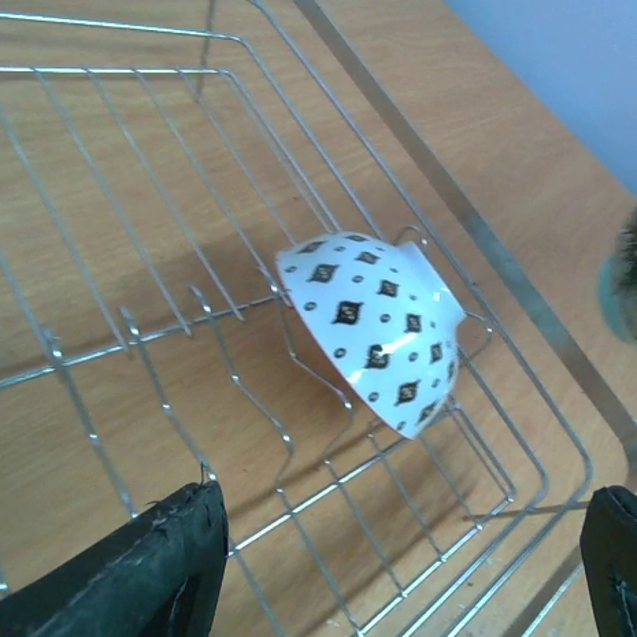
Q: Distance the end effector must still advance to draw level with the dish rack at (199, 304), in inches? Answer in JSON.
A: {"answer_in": 8.5}
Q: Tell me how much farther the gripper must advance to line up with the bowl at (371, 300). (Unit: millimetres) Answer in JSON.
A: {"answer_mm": 140}
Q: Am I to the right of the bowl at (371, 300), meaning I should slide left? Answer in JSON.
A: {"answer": true}
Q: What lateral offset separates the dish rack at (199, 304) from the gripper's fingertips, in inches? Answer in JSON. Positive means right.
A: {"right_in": -4.8}
